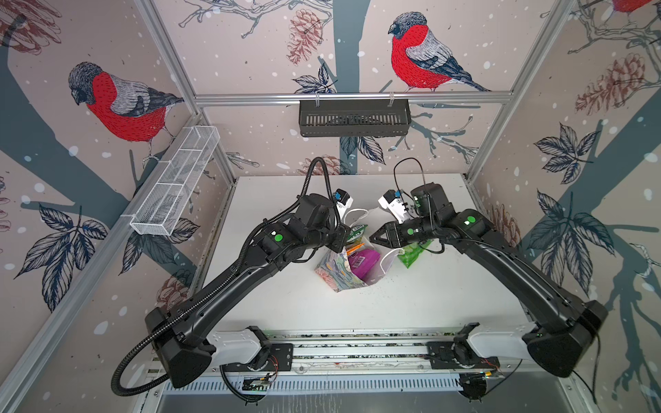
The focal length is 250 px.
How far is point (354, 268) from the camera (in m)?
0.785
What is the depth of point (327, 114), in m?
0.963
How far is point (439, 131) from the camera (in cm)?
108.9
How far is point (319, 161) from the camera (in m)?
0.553
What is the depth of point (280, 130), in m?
1.086
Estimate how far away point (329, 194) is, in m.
0.599
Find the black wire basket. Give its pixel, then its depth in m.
(332, 120), 1.067 m
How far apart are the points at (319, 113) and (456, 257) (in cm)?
76.3
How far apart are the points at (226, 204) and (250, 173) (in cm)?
18.9
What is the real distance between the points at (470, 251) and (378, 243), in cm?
23.1
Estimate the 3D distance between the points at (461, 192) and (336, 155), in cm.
62.1
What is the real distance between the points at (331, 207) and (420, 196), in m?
0.202
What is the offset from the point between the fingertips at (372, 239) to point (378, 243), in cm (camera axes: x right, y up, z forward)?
1.0, -0.5, -3.7
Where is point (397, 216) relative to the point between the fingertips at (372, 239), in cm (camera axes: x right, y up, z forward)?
5.4, 6.7, -6.7
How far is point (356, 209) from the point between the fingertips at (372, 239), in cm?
11.3
